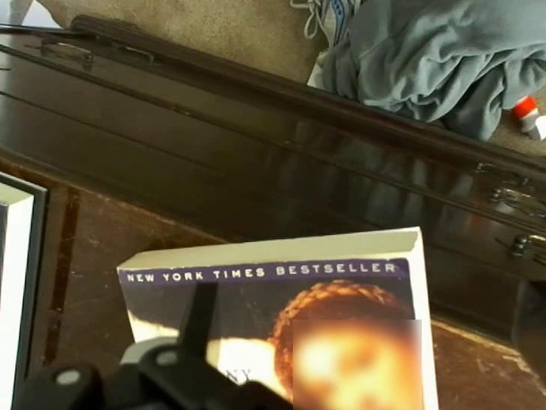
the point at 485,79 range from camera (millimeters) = 848
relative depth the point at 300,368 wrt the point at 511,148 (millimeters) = -717
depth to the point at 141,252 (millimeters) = 269
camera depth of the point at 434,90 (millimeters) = 850
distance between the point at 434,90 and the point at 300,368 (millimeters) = 703
